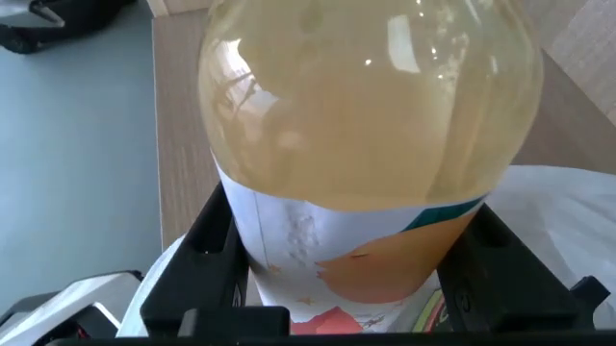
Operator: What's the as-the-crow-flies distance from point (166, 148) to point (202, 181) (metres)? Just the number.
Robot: 0.05
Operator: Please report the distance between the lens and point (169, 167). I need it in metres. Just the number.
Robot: 0.28
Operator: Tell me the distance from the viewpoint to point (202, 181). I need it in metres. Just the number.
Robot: 0.28
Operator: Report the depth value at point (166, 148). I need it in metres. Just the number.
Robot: 0.29
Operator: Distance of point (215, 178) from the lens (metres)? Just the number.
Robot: 0.28
